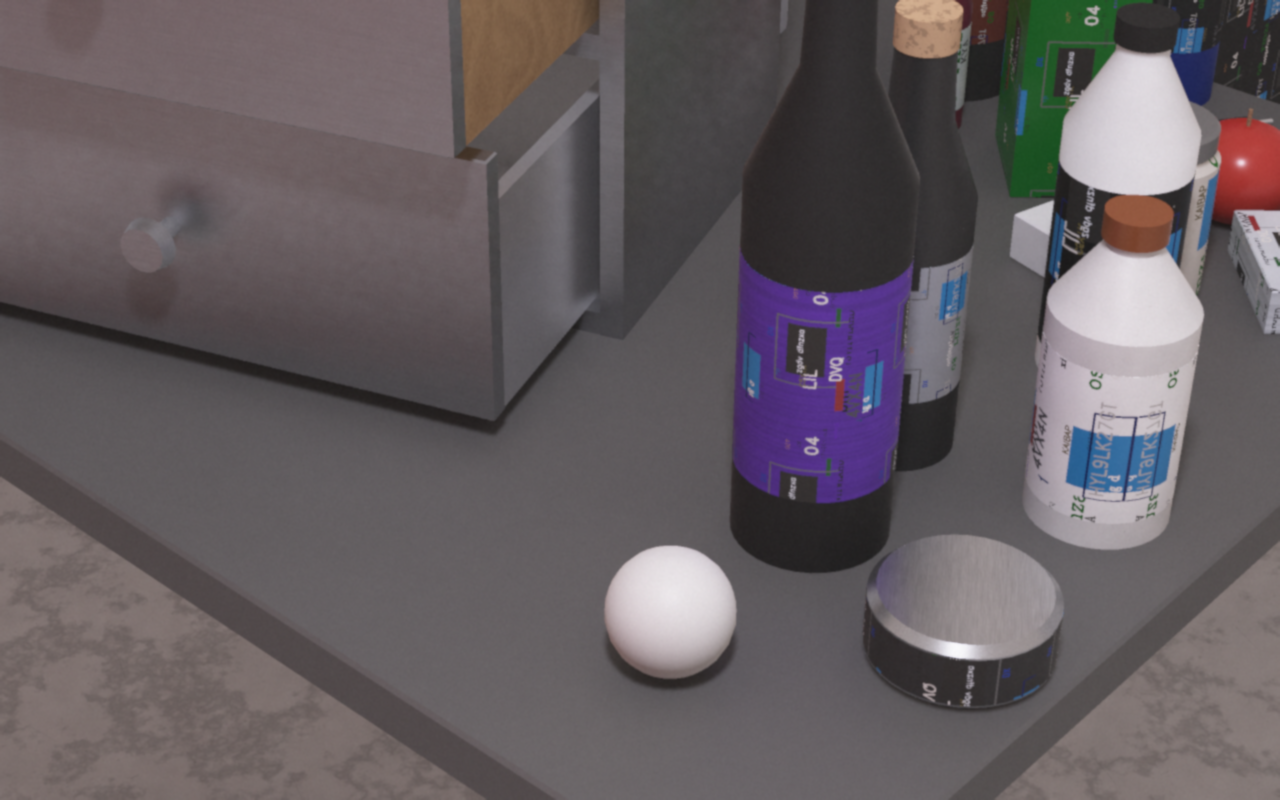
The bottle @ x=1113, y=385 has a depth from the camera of 101.5 cm.
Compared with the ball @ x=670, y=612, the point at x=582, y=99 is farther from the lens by 21.1 cm.
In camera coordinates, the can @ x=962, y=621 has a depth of 96.3 cm.
